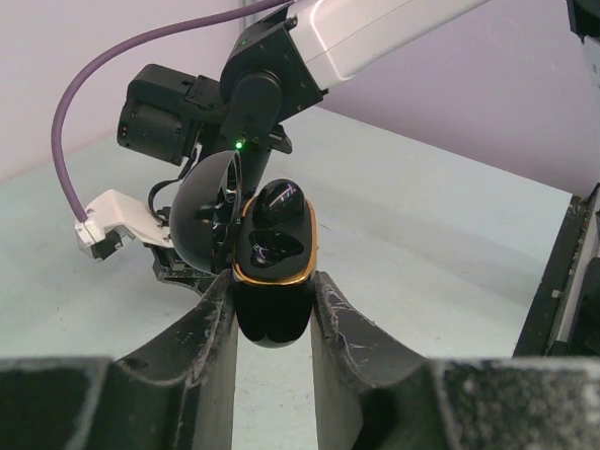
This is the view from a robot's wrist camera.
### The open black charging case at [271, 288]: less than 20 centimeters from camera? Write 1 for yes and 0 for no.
1

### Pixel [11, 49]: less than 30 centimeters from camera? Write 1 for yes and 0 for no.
0

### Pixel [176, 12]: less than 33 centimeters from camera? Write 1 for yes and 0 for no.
0

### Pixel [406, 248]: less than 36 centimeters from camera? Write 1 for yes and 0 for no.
0

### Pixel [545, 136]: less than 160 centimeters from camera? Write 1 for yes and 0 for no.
1

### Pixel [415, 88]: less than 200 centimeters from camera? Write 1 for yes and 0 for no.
1

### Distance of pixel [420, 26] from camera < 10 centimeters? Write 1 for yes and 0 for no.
0

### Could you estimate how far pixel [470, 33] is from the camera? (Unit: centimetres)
Its depth is about 71.3 centimeters.

